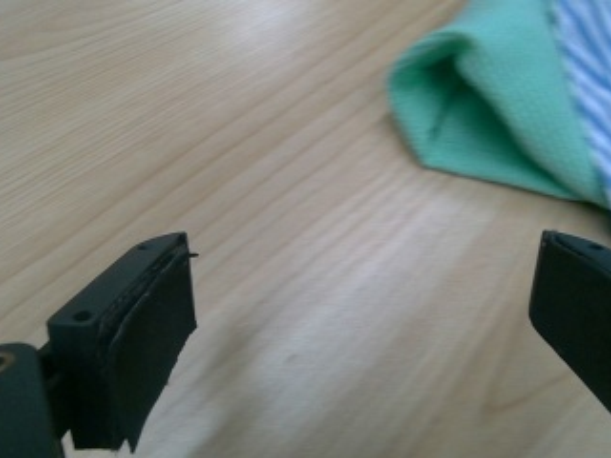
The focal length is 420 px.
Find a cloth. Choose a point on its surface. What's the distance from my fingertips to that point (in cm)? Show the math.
Where the fingertips would meet: pixel (352, 256), depth ≈ 11.4 cm
Cloth: pixel (524, 105), depth ≈ 14.3 cm
Forward = object depth − fingertip depth = 14.3 − 11.4 = 2.9 cm
Right of the fingertips ≈ 6.2 cm
Down from the fingertips ≈ -5.0 cm
Distance = √(forward² + right² + down²) = √(2.9² + 6.2² + (-5.0)²) = 8.5 cm
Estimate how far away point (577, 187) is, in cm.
14.5
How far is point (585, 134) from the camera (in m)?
0.150
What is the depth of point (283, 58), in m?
0.179
